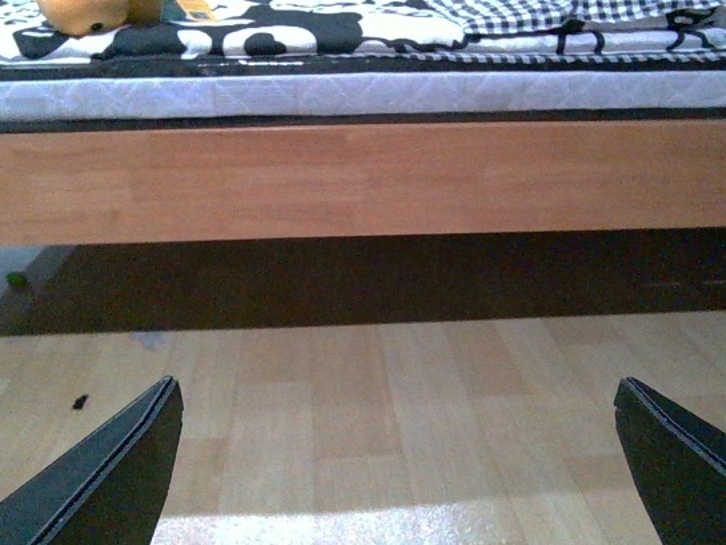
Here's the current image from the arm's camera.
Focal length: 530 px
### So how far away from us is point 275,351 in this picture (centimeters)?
98 cm

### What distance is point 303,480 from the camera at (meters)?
0.75 m

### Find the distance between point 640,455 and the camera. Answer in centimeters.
9 cm

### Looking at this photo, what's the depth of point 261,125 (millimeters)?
734 mm

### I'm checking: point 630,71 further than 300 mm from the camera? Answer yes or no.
Yes

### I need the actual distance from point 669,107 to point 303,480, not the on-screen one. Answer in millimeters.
760 mm

